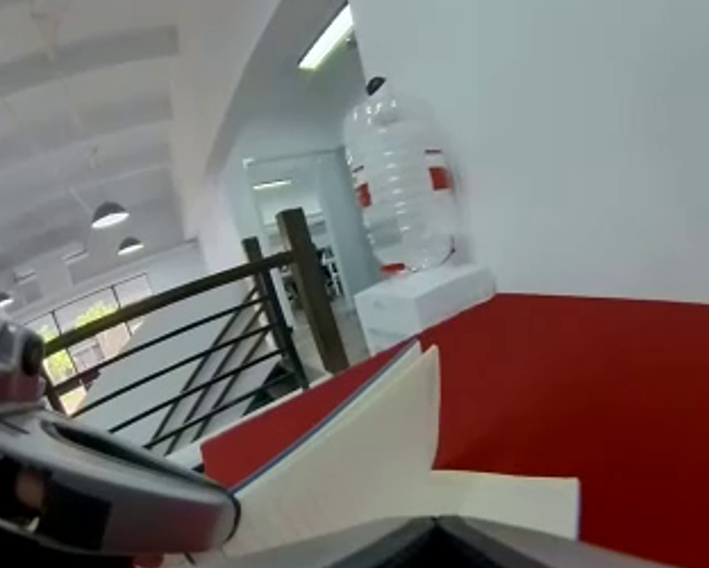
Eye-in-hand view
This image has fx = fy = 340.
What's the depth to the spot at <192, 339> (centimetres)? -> 312.0 cm
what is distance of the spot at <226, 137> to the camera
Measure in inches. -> 125.3 in
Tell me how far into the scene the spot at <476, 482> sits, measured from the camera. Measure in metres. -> 0.261 m
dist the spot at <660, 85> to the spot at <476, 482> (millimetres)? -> 717 mm
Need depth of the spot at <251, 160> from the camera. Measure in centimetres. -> 492.4 cm
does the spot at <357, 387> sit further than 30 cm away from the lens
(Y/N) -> Y
